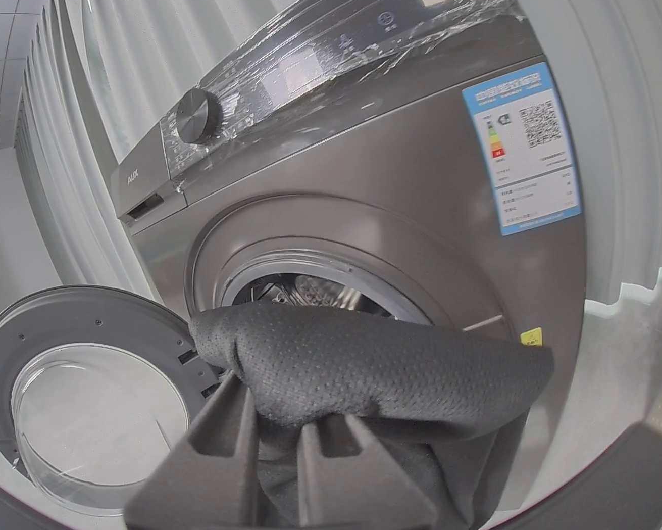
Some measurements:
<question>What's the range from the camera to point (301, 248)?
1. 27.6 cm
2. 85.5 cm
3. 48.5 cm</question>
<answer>1.</answer>
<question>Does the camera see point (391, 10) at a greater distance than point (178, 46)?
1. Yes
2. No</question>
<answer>2.</answer>
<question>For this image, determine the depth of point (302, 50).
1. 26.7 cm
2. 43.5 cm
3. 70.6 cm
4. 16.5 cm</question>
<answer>4.</answer>
